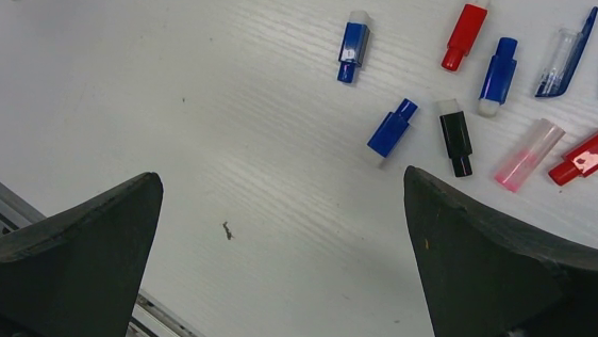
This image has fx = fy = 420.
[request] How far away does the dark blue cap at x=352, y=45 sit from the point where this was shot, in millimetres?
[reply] 234 mm
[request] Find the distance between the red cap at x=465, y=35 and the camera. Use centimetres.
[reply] 21.3 cm
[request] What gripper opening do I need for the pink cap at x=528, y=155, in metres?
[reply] 0.014 m
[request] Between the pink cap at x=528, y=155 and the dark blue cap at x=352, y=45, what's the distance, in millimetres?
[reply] 106 mm
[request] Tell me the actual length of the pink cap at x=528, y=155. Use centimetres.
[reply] 3.9 cm
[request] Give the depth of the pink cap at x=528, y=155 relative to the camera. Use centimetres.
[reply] 20.6 cm
